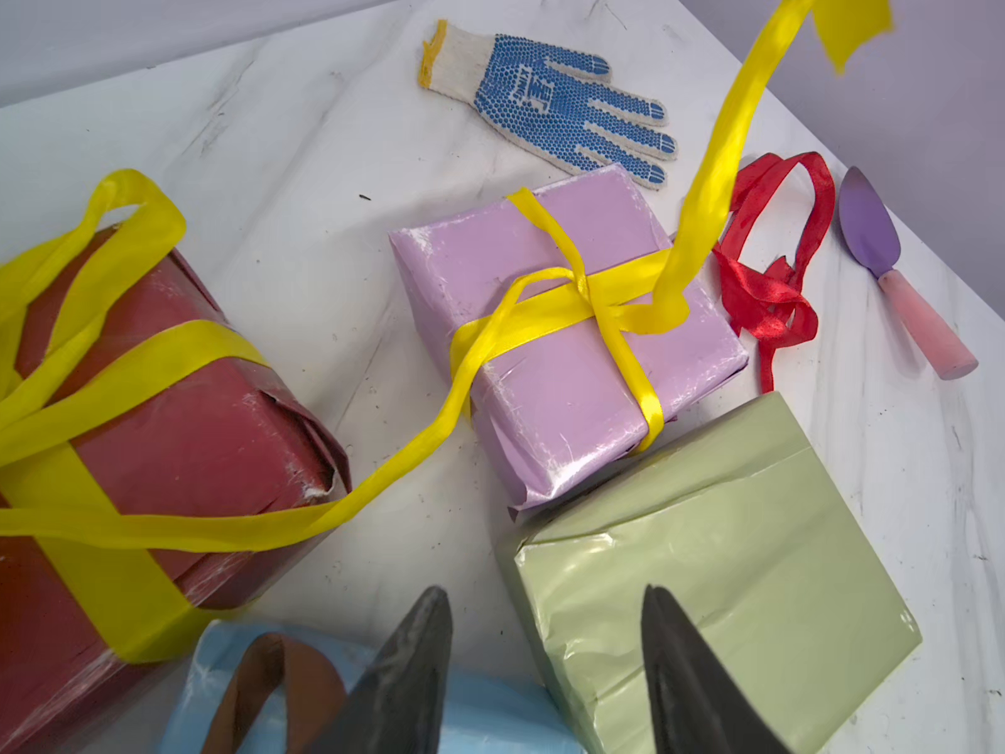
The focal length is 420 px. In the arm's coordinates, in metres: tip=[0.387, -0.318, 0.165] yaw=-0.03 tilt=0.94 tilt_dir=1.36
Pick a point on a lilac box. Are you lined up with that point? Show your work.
Lilac box: pixel (557, 420)
Spot straight below the gripper: (488, 598)
Error right in the image ≈ 0.017 m
Error up in the image ≈ 0.066 m
Image right, in the arm's axes = (cos(yaw), sin(yaw)) = (cos(-0.03), sin(-0.03)) = (1.000, -0.030)
Image up, in the arm's axes = (-sin(yaw), cos(yaw)) = (0.030, 1.000)
Move = error right × image right + error up × image up = 0.017 × (1.000, -0.030) + 0.066 × (0.030, 1.000) = (0.019, 0.065) m
Target = tip + move = (0.387, -0.318) + (0.019, 0.065) = (0.406, -0.253) m
Distance to move = √(0.019² + 0.065²) = 0.068 m
Lined up (within 0.02 m)? 0.068 ≥ 0.02, so no
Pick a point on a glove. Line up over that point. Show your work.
Glove: pixel (536, 87)
Spot straight below the gripper: (488, 598)
Error right in the image ≈ 0.014 m
Error up in the image ≈ 0.364 m
Image right, in the arm's axes = (cos(yaw), sin(yaw)) = (cos(-0.03), sin(-0.03)) = (1.000, -0.030)
Image up, in the arm's axes = (-sin(yaw), cos(yaw)) = (0.030, 1.000)
Move = error right × image right + error up × image up = 0.014 × (1.000, -0.030) + 0.364 × (0.030, 1.000) = (0.025, 0.364) m
Target = tip + move = (0.387, -0.318) + (0.025, 0.364) = (0.412, 0.046) m
Distance to move = √(0.025² + 0.364²) = 0.365 m
Lined up before moving (within 0.02 m)? 0.365 ≥ 0.02, so no
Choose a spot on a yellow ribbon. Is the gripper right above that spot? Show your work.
Yellow ribbon: pixel (67, 501)
Spot straight below the gripper: (488, 598)
Error right in the image ≈ -0.143 m
Error up in the image ≈ 0.027 m
Image right, in the arm's axes = (cos(yaw), sin(yaw)) = (cos(-0.03), sin(-0.03)) = (1.000, -0.030)
Image up, in the arm's axes = (-sin(yaw), cos(yaw)) = (0.030, 1.000)
Move = error right × image right + error up × image up = -0.143 × (1.000, -0.030) + 0.027 × (0.030, 1.000) = (-0.142, 0.031) m
Target = tip + move = (0.387, -0.318) + (-0.142, 0.031) = (0.245, -0.287) m
Distance to move = √((-0.142)² + 0.031²) = 0.145 m
Lined up (within 0.02 m)? 0.145 ≥ 0.02, so no
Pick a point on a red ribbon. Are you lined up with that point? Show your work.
Red ribbon: pixel (766, 305)
Spot straight below the gripper: (488, 598)
Error right in the image ≈ 0.211 m
Error up in the image ≈ 0.197 m
Image right, in the arm's axes = (cos(yaw), sin(yaw)) = (cos(-0.03), sin(-0.03)) = (1.000, -0.030)
Image up, in the arm's axes = (-sin(yaw), cos(yaw)) = (0.030, 1.000)
Move = error right × image right + error up × image up = 0.211 × (1.000, -0.030) + 0.197 × (0.030, 1.000) = (0.217, 0.191) m
Target = tip + move = (0.387, -0.318) + (0.217, 0.191) = (0.604, -0.127) m
Distance to move = √(0.217² + 0.191²) = 0.289 m
Lined up (within 0.02 m)? 0.289 ≥ 0.02, so no
